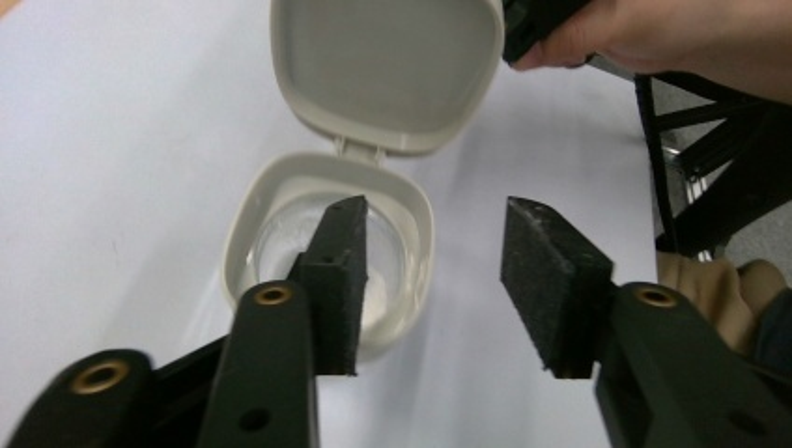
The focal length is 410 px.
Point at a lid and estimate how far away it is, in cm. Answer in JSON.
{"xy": [385, 62], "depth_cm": 14.1}
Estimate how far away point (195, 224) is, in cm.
24.6
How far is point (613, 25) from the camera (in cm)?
18.2
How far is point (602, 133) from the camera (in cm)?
34.8
